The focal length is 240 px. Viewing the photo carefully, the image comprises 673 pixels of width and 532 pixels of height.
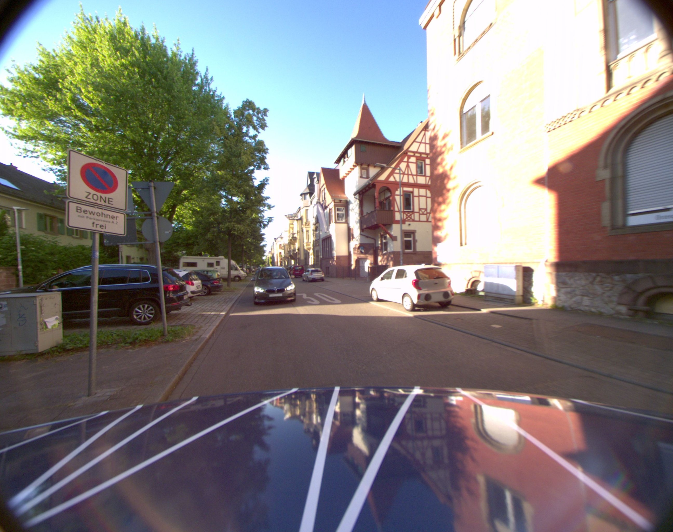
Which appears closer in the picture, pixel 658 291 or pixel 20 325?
pixel 20 325

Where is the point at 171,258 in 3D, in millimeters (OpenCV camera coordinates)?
(-26237, -1555, 37280)

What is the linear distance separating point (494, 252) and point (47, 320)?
39.5ft

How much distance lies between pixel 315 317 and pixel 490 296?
6122 mm

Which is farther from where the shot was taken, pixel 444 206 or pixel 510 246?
pixel 444 206

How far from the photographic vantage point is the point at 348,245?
27.7m

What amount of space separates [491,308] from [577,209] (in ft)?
11.5

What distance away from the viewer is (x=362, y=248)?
25.1 metres

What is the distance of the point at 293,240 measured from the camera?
182ft

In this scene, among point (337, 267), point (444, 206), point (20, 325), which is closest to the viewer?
point (20, 325)

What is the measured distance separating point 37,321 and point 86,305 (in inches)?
81.9

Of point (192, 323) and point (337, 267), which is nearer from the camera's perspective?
point (192, 323)

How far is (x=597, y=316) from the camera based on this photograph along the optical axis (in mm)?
5898

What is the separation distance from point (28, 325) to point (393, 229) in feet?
69.5

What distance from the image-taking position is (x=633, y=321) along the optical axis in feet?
17.4

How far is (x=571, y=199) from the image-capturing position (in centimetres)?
636

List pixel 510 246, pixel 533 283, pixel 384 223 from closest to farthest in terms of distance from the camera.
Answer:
pixel 533 283, pixel 510 246, pixel 384 223

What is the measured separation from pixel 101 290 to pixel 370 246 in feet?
70.1

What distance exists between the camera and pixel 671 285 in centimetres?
479

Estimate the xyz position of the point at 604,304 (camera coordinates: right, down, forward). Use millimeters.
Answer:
(6508, 869, 5770)

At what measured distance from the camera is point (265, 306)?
10199 mm

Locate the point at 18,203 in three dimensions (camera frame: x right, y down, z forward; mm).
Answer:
(-21991, -4494, 16249)

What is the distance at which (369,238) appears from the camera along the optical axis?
25.0 metres
